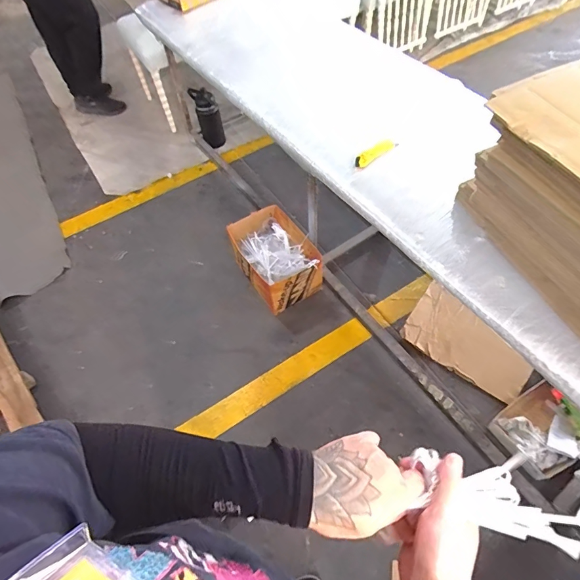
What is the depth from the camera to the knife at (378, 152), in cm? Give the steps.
Opposite edges: (354, 166), (393, 141)
Actual size parallel to the image plane ≈ 12.6 cm
Size in the image = √((393 - 354)² + (166 - 141)²) = 46 px
Focal length ≈ 390 px
Depth = focal length · actual size / size in the image = 390 · 12.6 / 46 = 106.8 cm
